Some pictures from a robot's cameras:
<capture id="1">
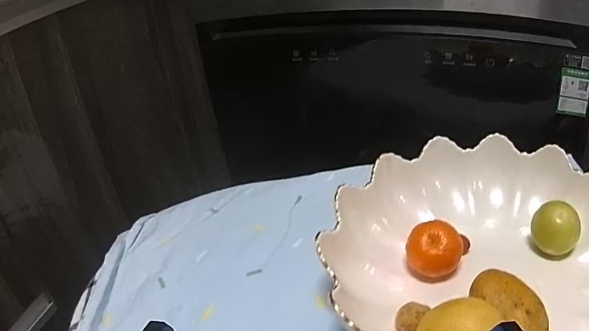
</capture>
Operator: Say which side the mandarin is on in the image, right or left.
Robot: Right
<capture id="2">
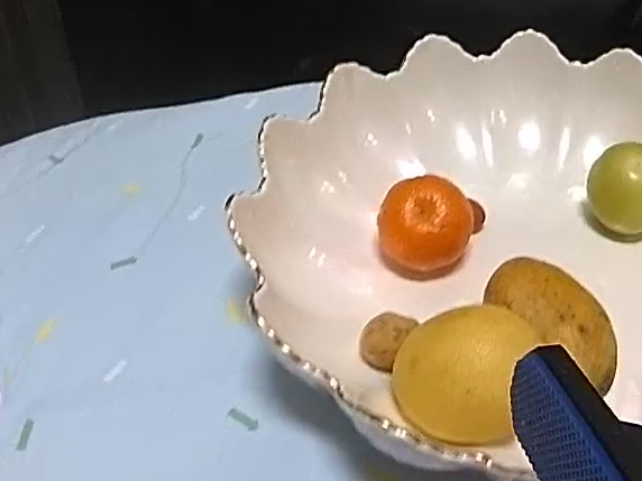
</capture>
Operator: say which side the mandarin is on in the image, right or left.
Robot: Right
